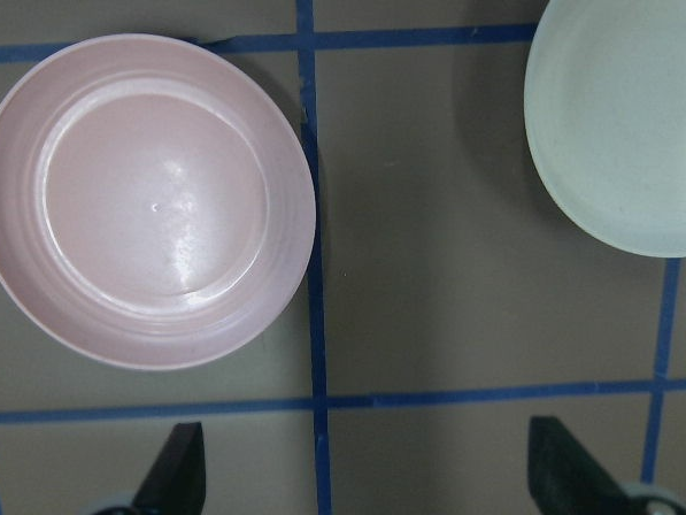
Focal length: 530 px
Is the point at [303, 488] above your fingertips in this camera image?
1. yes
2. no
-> 2
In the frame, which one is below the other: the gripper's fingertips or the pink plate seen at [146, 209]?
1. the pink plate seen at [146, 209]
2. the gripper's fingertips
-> 2
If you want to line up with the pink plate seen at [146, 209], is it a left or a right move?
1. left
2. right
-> 1
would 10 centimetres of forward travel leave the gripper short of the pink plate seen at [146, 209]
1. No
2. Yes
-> 2
